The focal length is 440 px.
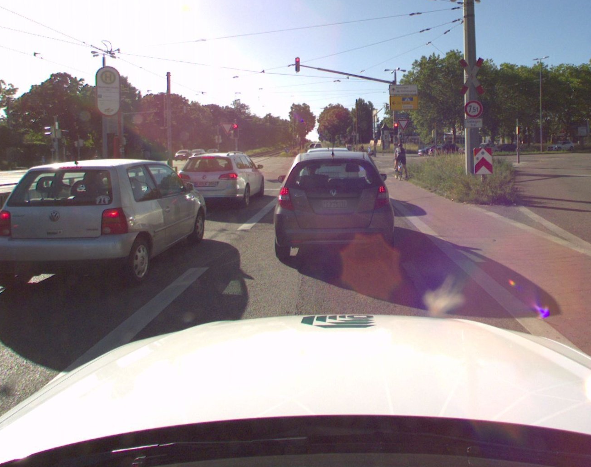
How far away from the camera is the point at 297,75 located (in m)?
21.9

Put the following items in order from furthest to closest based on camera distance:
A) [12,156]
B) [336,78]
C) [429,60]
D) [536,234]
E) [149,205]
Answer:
1. [429,60]
2. [12,156]
3. [336,78]
4. [536,234]
5. [149,205]

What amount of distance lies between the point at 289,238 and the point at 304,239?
200 mm

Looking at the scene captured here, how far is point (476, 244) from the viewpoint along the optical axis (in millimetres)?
7002

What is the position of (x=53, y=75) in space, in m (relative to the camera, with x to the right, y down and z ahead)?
(-35.51, -23.04, 65.08)

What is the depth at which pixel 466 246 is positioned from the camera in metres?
6.79

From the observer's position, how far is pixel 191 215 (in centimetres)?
712

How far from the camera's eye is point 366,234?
586cm

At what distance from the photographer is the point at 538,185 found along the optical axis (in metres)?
16.2

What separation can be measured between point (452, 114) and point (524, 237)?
70528mm

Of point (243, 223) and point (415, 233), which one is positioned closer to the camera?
point (415, 233)

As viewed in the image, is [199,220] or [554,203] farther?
[554,203]

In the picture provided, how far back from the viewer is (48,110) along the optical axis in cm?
6314

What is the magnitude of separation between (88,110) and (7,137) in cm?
1134

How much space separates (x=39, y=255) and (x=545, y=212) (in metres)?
9.97

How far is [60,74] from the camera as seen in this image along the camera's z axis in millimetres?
65061

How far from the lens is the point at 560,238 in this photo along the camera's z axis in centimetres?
714

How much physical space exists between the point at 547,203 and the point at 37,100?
69405mm

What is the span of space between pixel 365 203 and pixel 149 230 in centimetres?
272

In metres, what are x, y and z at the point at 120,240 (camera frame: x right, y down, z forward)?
(-1.88, 0.04, 5.07)

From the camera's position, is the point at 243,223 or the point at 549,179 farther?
the point at 549,179

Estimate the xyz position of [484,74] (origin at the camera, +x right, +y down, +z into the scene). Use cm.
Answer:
(3389, -2772, 7292)

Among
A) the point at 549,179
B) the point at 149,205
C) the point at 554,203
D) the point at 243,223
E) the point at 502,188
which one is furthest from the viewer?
the point at 549,179
